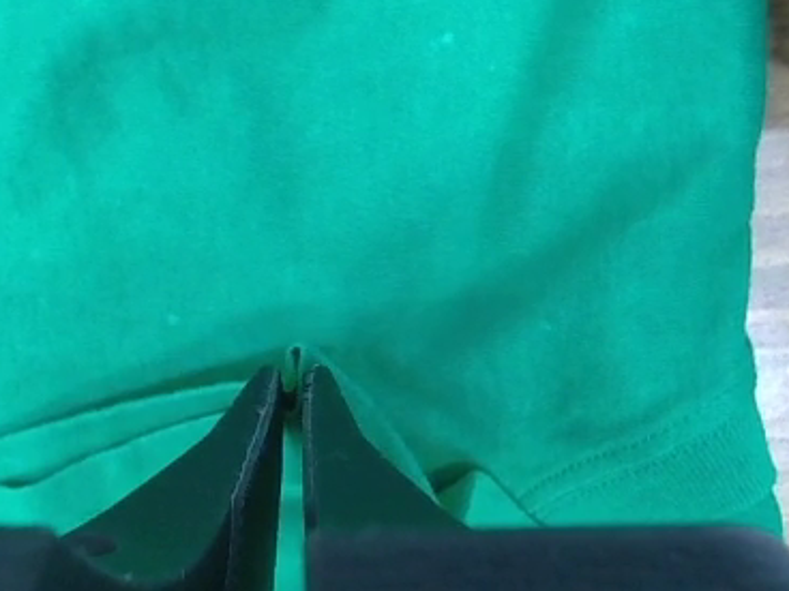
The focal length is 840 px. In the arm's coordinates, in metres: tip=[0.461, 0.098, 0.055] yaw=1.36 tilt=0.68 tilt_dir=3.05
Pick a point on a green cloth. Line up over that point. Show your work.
Green cloth: at (93, 93)
Going straight down, the gripper lands at: (313, 333)
Gap right in the picture ~ -0.046 m
Gap up in the picture ~ 0.052 m
Picture right, in the arm's axes = (cos(yaw), sin(yaw)) = (cos(1.36), sin(1.36)) = (0.209, 0.978)
Picture up, in the arm's axes = (-sin(yaw), cos(yaw)) = (-0.978, 0.209)
Move = gap right * picture right + gap up * picture up = -0.046 * (0.209, 0.978) + 0.052 * (-0.978, 0.209) = (-0.060, -0.034) m
Target = tip + move = (0.461, 0.098) + (-0.060, -0.034) = (0.401, 0.064) m
Distance to move = sqrt((-0.060)**2 + (-0.034)**2) = 0.069 m
Lined up already (within 0.02 m)? 0.069 >= 0.02, so no
